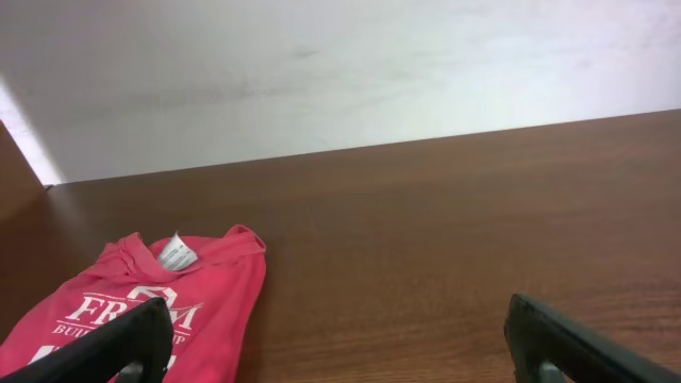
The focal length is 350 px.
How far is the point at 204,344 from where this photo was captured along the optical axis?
0.258m

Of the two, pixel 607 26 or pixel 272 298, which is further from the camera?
pixel 607 26

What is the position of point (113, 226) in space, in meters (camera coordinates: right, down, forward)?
(-0.324, 0.048, 0.488)

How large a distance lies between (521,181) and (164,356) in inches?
18.60

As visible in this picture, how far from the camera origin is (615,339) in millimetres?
256

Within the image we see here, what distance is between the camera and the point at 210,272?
12.54 inches

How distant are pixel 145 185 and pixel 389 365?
0.519m

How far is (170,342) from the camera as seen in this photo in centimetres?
9.5

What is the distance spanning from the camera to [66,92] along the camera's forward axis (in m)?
0.562

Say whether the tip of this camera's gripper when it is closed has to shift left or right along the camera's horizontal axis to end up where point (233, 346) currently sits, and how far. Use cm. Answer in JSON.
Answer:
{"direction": "left", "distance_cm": 8.4}

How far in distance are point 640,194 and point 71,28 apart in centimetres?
81.0

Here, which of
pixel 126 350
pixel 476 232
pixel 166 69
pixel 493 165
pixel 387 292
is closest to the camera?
pixel 126 350

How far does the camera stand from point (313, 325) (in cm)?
30.1

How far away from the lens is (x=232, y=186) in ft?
1.797

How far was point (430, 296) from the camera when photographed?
31.3 centimetres

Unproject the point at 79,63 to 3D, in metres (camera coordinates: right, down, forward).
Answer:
(-0.415, -0.205, 0.541)

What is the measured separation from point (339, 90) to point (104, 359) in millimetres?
543

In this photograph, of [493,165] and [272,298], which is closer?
[272,298]

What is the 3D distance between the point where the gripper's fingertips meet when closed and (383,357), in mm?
199

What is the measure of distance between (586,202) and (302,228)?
0.339 meters

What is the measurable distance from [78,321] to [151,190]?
0.343 meters

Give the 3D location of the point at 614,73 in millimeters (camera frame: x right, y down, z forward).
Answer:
(454, -197, 568)

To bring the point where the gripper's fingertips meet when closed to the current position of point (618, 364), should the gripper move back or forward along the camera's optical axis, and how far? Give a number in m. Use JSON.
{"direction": "back", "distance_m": 0.036}

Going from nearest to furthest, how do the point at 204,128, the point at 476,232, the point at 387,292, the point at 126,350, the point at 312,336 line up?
the point at 126,350
the point at 312,336
the point at 387,292
the point at 476,232
the point at 204,128

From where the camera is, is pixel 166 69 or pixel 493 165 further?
pixel 166 69

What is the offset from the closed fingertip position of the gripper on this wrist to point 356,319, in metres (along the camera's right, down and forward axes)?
(0.015, 0.077, 0.205)

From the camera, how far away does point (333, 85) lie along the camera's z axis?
1.861 feet
